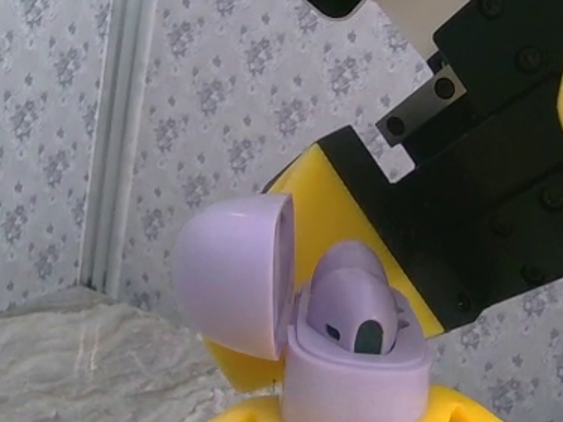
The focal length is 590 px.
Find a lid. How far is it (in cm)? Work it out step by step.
Pixel: (236, 277)
Edge pixels: (233, 198), (233, 349)
Size in pixels = 349 - 198 = 151 px
Real size: about 2.1 cm
Depth = focal length * real size / size in pixels = 590 * 2.1 / 151 = 8.2 cm
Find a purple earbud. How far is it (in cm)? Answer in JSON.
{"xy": [352, 310], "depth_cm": 7.8}
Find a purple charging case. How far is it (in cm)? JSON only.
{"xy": [358, 418], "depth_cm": 7.4}
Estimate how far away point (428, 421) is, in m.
0.08
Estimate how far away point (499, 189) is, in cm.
14.9
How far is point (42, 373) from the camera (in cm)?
60.8
